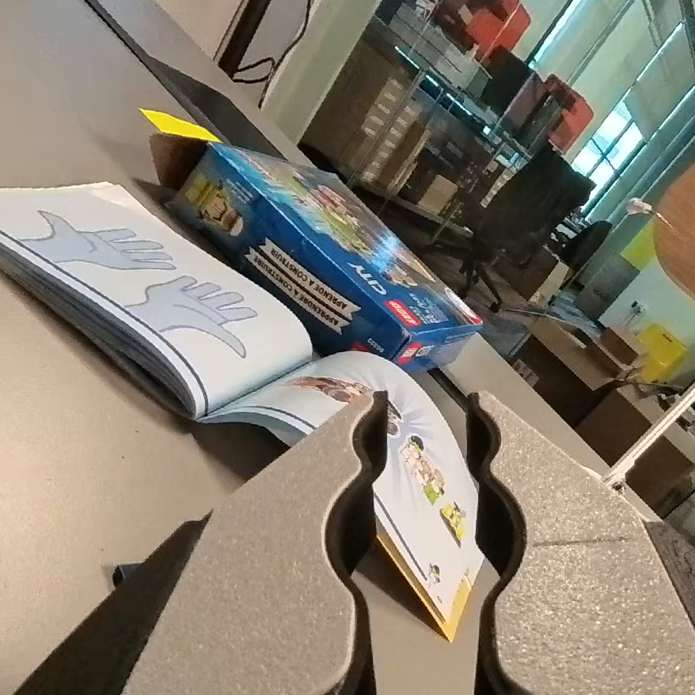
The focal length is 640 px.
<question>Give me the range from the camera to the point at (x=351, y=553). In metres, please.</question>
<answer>0.10 metres.</answer>
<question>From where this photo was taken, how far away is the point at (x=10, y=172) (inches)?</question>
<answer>13 inches.</answer>
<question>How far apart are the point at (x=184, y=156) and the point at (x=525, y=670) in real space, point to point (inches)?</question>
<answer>Looks like 16 inches.</answer>
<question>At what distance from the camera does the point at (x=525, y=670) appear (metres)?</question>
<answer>Looks like 0.07 metres.</answer>
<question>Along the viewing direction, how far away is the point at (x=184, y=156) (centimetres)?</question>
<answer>About 42 centimetres.</answer>
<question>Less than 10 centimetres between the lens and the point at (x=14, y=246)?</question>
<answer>No.</answer>
